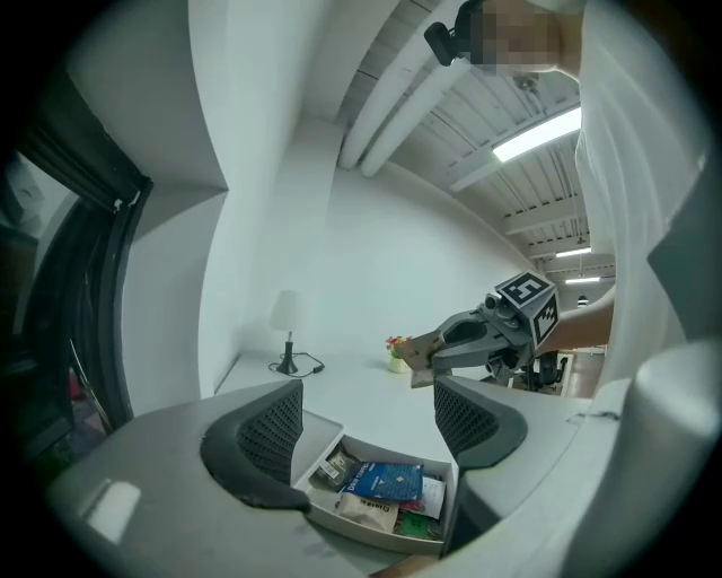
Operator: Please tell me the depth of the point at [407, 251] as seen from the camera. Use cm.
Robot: 162.6 centimeters
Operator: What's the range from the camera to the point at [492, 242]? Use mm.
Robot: 2375 millimeters
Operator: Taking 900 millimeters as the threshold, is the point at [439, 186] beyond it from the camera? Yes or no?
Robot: yes
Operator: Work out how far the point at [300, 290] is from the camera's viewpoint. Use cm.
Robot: 102.1 centimeters
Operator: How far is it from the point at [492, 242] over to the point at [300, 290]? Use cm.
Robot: 297.1 centimeters
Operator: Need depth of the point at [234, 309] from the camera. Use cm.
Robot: 63.2 centimeters
